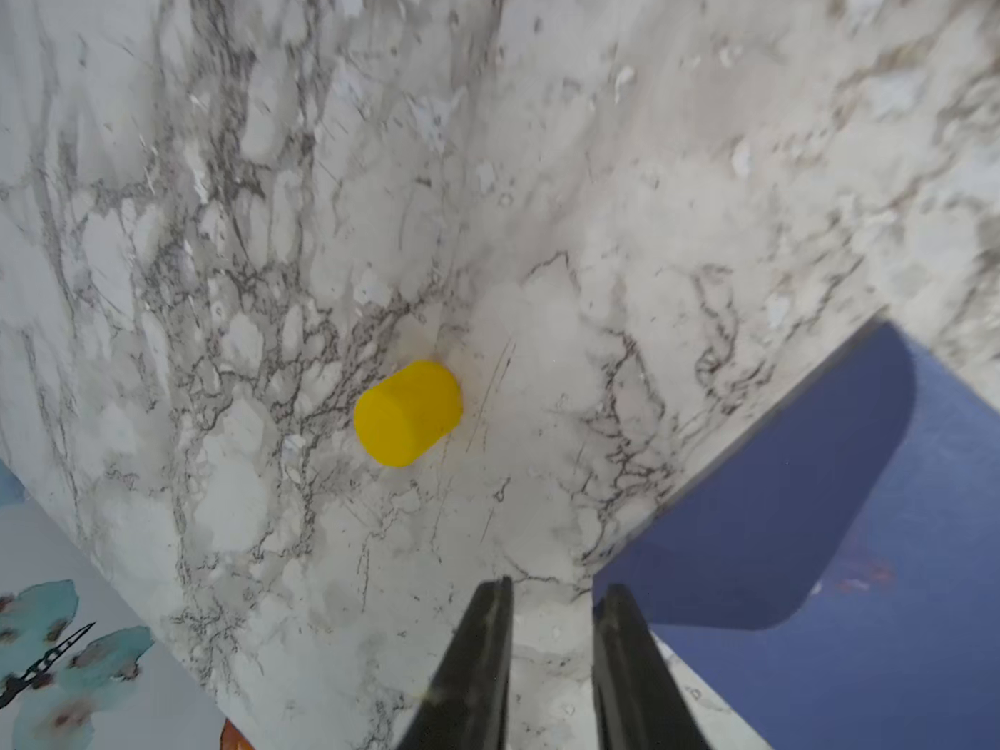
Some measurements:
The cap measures 25 mm across.
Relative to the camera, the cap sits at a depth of 145 mm.
